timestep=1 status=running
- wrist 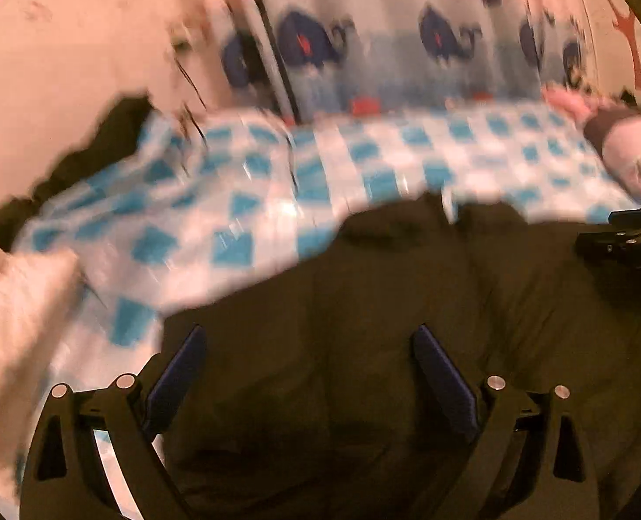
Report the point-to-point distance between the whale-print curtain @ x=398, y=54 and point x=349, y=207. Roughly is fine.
635 millimeters

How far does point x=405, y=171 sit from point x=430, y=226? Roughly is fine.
213 millimeters

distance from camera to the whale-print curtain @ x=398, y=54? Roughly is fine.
629 millimeters

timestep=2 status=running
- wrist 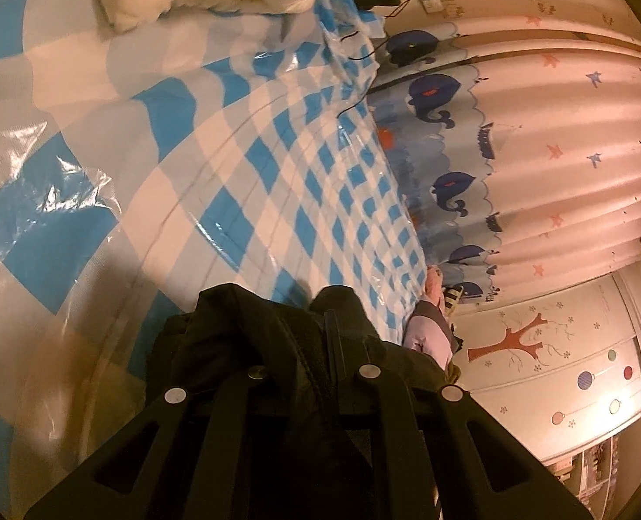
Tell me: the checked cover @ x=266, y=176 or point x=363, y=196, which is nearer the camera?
the checked cover @ x=266, y=176

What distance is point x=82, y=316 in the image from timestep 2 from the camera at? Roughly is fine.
83 millimeters

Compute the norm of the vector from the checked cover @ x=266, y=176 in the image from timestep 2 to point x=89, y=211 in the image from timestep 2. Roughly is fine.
225 millimeters

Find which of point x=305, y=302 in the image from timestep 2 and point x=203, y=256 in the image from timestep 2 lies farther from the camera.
point x=305, y=302 in the image from timestep 2

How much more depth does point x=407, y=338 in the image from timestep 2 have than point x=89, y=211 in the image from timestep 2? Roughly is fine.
809 millimeters

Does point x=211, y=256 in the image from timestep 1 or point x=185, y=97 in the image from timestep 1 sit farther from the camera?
point x=185, y=97 in the image from timestep 1

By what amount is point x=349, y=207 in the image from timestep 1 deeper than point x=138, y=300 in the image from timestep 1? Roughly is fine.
136 millimeters

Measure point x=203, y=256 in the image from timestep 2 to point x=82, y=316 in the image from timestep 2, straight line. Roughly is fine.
104 millimeters

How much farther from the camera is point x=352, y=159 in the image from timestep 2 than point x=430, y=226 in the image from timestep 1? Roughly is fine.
384 millimeters

